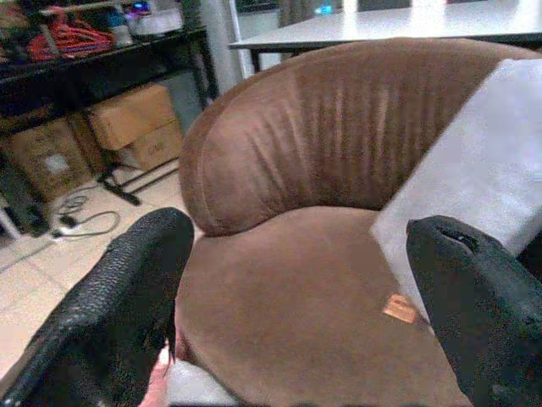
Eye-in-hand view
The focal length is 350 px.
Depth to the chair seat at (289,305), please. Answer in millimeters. about 602 millimeters
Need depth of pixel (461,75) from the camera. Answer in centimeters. about 69.0 centimeters
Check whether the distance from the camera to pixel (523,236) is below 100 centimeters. yes
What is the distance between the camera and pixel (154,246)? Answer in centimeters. about 7.5 centimeters
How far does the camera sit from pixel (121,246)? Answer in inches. about 2.8 inches
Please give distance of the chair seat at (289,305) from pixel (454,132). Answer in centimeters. about 39.9 centimeters
